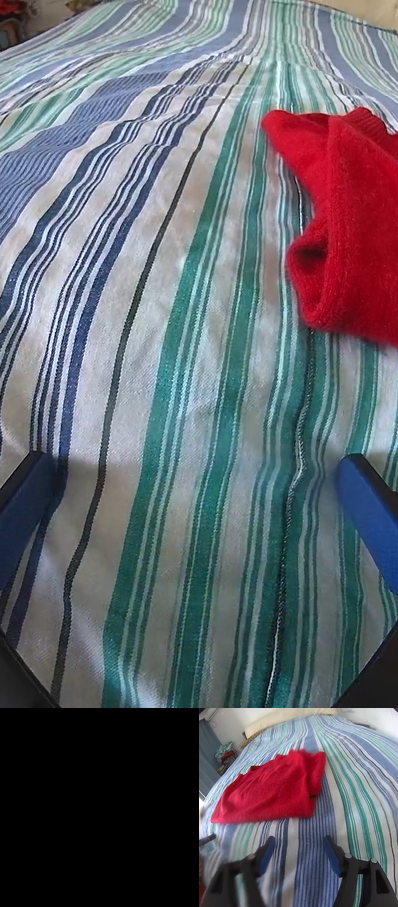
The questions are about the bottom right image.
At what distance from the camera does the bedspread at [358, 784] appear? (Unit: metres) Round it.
roughly 0.14 metres
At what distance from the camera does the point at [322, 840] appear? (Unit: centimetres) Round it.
roughly 10 centimetres
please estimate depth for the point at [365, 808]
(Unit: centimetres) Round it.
roughly 11 centimetres
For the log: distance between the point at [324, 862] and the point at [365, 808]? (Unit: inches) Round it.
roughly 4 inches
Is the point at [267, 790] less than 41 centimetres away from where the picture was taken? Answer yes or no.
yes
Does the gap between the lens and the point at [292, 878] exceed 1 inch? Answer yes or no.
yes
